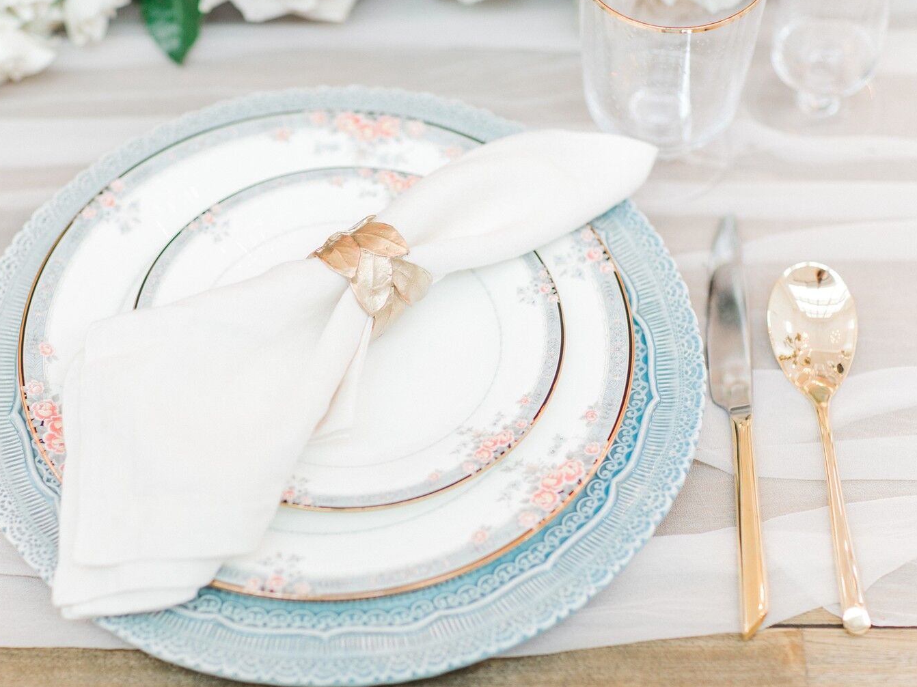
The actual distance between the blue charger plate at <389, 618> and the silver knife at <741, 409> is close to 19.7 cm.
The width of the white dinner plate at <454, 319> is 25.9 cm.
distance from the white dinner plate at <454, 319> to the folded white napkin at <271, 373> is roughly 9.7 cm
